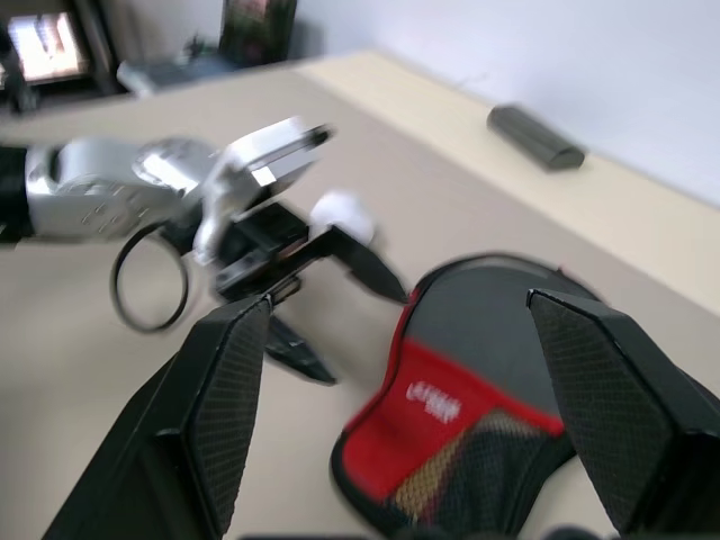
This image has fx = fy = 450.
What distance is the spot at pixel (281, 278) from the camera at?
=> 28.9 cm
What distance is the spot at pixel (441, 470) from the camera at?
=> 29.7 cm
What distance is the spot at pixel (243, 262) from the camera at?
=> 27.4 cm
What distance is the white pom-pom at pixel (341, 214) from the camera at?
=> 45.4 cm
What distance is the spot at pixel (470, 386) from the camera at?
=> 34.6 cm
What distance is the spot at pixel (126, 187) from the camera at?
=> 28.8 cm
